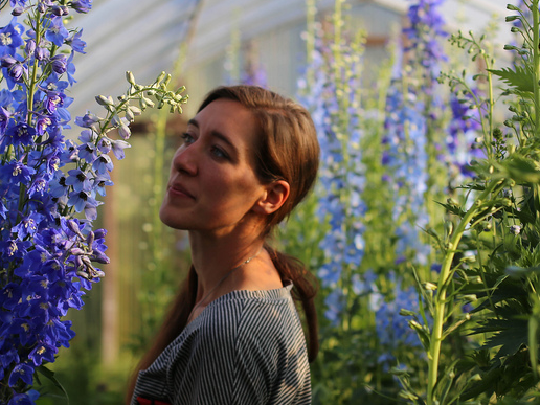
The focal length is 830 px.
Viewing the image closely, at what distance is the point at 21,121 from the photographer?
1.30 m

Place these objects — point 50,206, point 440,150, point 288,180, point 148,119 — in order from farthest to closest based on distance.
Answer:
point 148,119
point 440,150
point 288,180
point 50,206

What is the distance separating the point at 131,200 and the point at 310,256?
628cm

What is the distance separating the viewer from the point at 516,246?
1165mm

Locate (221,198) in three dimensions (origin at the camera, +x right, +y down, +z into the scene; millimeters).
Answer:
(-97, -8, 1644)

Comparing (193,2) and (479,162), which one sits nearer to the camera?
(479,162)

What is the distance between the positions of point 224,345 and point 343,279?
5.29ft

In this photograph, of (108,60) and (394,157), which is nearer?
(394,157)

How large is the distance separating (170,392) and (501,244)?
0.66 metres

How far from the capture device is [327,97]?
3.70 m

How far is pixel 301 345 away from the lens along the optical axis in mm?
1582

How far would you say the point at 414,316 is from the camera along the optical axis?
1.33 metres

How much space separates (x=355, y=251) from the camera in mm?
3037

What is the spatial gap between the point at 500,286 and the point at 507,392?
0.49ft

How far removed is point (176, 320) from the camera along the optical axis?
1.92 metres

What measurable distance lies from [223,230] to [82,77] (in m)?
4.64

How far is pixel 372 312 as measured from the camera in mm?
3189

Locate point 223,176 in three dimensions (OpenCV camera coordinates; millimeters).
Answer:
(-93, -52, 1640)

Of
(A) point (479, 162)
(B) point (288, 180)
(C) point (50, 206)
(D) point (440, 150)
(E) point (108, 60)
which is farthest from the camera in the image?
(E) point (108, 60)

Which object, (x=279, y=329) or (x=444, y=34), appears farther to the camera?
(x=444, y=34)

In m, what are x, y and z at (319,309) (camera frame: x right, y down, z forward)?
(0.20, 0.43, 3.34)

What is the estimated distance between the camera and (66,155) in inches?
52.7

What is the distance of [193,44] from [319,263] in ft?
15.3
